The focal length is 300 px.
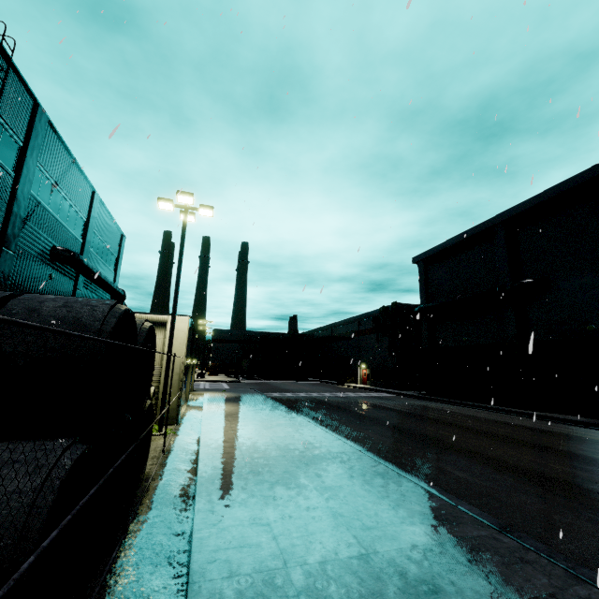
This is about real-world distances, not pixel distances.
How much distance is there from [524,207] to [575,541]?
2474 cm

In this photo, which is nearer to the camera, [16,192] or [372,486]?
[372,486]

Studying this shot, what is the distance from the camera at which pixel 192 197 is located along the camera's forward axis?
13.0 m

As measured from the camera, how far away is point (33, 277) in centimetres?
1594

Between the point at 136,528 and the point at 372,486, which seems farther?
the point at 372,486

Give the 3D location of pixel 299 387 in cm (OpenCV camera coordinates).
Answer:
(7, 1219, 4172)

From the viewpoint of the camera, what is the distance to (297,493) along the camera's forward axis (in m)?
6.43

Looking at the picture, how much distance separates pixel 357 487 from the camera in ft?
22.5

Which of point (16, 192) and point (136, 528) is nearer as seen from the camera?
point (136, 528)

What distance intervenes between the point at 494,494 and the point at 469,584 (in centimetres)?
447

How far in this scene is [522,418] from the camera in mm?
19156

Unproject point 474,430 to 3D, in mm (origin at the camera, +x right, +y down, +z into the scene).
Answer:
(8824, 6600, 15141)

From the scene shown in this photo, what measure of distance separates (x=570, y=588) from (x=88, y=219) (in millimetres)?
27595

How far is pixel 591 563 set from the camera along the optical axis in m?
4.76

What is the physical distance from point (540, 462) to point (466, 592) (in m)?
8.85

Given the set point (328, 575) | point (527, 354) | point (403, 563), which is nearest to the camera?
point (328, 575)

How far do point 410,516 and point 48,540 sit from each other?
5615 mm

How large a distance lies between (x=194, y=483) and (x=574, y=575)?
7.42 meters

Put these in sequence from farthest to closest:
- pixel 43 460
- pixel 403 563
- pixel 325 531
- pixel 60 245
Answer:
pixel 60 245 > pixel 325 531 > pixel 403 563 > pixel 43 460

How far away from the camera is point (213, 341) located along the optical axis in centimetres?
7312

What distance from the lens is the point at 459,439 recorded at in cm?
1302

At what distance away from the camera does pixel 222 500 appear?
19.7 ft

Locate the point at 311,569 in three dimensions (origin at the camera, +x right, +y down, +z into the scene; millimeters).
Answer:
(158, 3649, 4047)
